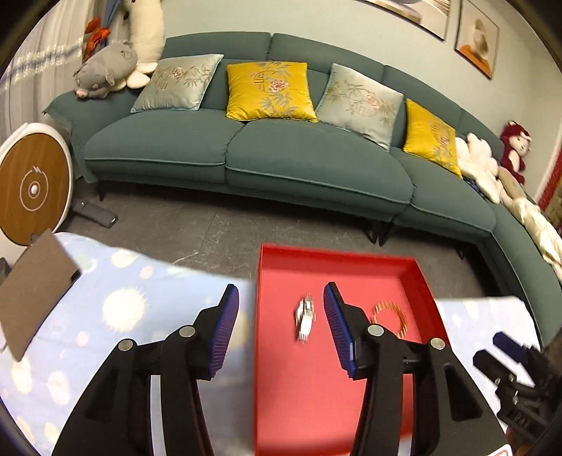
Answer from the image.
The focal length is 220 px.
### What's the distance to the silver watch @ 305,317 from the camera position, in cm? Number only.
23.6

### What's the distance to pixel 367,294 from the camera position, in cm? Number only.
29.1

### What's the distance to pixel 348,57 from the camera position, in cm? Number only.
92.0

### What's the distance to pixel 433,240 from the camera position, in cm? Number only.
110.7

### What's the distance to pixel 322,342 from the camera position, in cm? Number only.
23.1

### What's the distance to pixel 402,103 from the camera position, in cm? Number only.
96.4

